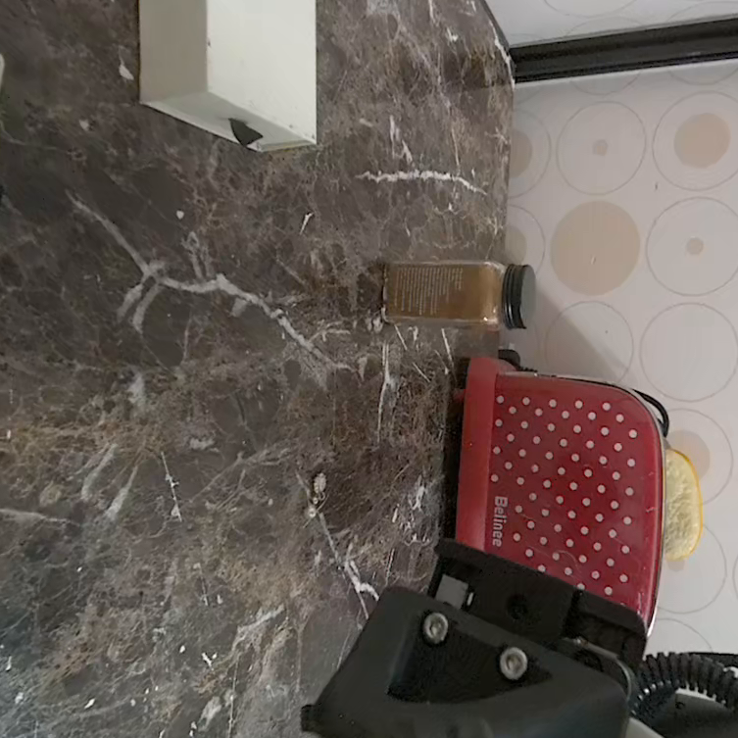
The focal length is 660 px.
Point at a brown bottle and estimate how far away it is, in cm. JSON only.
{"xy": [435, 293], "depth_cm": 46.5}
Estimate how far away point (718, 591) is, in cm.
73.1
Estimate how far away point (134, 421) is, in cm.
28.1
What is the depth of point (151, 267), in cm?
28.5
